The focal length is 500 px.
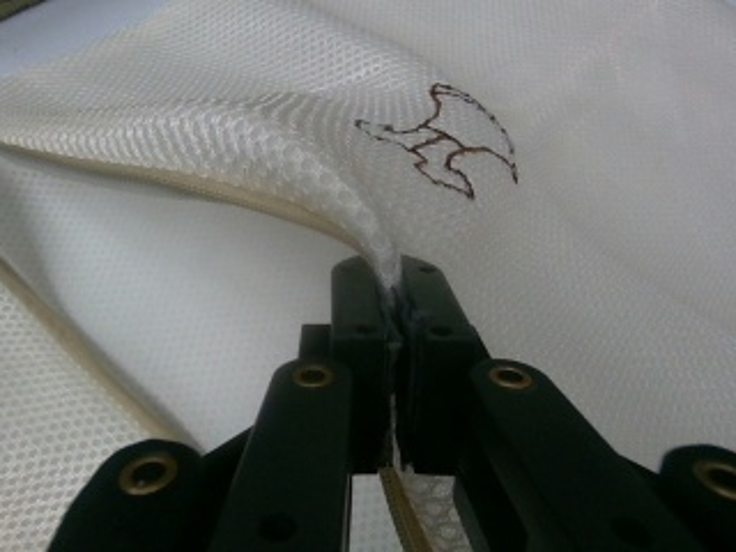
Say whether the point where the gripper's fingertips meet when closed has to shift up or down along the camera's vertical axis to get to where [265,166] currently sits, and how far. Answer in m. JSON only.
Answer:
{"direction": "up", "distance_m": 0.040}

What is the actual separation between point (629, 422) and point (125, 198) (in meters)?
0.218

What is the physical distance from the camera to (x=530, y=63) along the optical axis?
0.286m

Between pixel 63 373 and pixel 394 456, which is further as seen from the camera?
pixel 63 373

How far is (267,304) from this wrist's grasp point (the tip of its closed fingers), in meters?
0.097

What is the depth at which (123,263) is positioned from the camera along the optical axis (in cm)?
19.4

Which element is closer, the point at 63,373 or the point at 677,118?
the point at 63,373

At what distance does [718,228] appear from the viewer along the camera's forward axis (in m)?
0.251

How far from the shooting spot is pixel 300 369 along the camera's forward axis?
0.076 metres

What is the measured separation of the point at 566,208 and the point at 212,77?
0.189 metres

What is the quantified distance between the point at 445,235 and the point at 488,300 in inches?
1.30

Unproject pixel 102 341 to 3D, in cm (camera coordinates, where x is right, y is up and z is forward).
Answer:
(-10.2, -2.5, 18.5)

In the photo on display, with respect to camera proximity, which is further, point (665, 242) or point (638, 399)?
point (665, 242)

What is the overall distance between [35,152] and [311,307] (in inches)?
4.90

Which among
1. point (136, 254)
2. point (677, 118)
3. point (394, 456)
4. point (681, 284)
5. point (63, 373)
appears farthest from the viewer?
point (677, 118)

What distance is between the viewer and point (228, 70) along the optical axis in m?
0.256

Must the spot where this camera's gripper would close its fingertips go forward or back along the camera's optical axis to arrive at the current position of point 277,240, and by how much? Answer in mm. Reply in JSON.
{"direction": "forward", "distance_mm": 98}

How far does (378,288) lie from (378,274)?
1.0cm

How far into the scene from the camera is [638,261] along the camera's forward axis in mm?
239

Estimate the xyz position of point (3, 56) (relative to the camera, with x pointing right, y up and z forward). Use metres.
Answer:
(-0.206, 0.124, 0.266)

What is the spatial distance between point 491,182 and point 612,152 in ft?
0.254

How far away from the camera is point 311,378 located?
0.250ft

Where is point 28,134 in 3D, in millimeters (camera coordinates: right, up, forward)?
(-133, 56, 186)

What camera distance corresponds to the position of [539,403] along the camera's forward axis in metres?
0.071

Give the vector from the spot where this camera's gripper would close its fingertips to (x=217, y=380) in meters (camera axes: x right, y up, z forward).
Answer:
(-0.057, -0.033, 0.071)

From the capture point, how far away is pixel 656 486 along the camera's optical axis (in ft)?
0.212

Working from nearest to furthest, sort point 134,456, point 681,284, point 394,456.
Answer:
point 134,456
point 394,456
point 681,284
